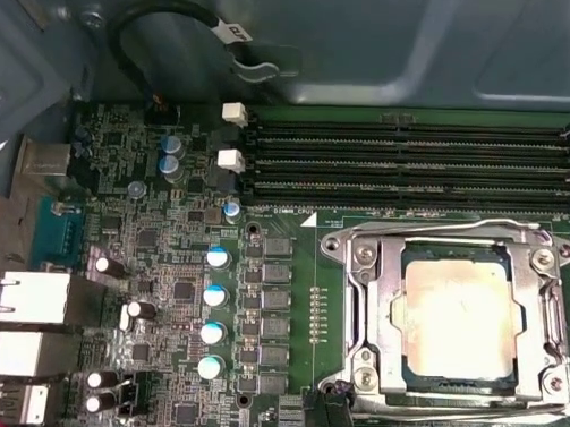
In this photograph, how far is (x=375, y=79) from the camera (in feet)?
0.62

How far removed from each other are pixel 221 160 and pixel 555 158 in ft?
0.46

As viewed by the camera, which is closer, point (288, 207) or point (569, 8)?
point (569, 8)

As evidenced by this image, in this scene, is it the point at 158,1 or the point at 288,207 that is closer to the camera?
the point at 158,1

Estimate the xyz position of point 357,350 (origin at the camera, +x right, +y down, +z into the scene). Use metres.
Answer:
(0.027, 0.052, 0.166)

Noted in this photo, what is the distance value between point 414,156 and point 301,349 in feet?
0.30

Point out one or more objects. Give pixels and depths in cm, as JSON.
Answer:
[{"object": "green motherboard", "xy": [179, 244], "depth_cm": 18.5}, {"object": "cpu", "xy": [462, 309], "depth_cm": 16.5}]

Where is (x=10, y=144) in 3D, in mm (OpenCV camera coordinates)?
(-99, -25, 164)

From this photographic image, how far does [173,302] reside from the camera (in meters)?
0.18

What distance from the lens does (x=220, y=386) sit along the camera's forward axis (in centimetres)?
16.8

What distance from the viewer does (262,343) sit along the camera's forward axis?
6.72 inches

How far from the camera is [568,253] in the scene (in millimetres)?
179

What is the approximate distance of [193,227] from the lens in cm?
18.7

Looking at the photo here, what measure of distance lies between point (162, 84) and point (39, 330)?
108 mm

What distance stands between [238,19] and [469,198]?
0.372 feet

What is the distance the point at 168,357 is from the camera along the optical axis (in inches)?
6.77

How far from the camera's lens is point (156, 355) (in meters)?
0.17

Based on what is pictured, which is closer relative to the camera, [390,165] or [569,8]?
[569,8]
